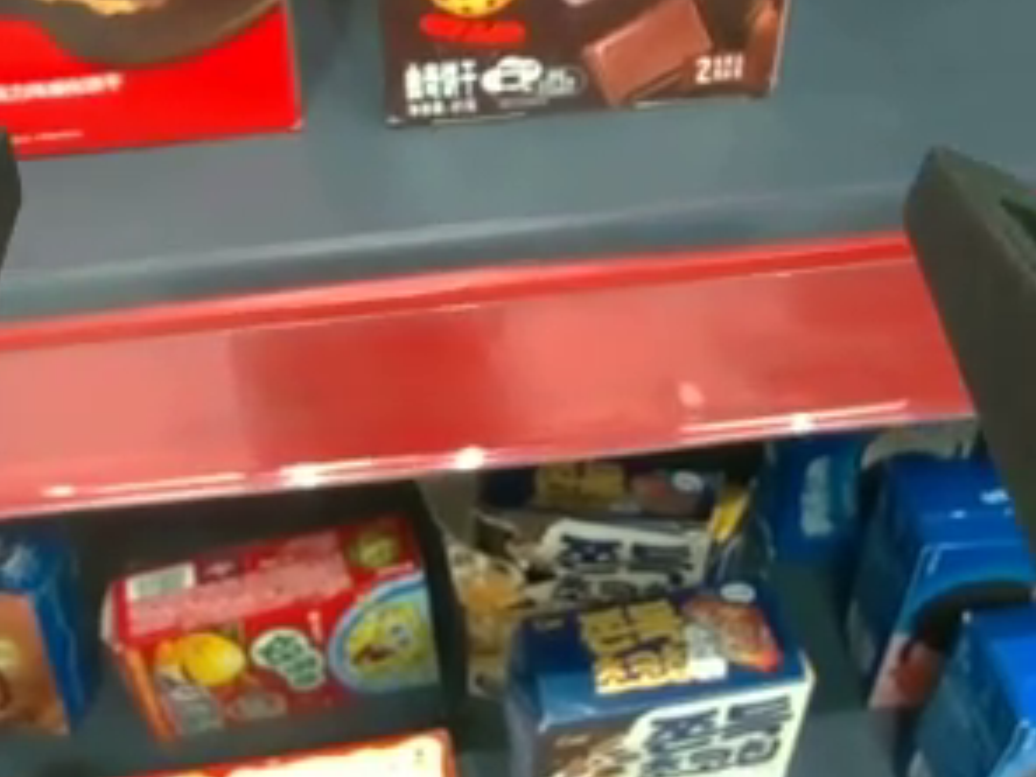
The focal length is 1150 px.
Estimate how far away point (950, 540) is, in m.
0.514
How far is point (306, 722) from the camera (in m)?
0.605
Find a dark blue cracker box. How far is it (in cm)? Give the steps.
Location: (663, 684)
Endpoints: (509, 710), (803, 710)
Size in the image = 803 - 509 = 294 px
True size ≈ 11.5 cm
Distance from the camera = focal length · true size / size in the image = 1150 · 11.5 / 294 = 45.0 cm
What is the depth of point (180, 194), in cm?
25.7
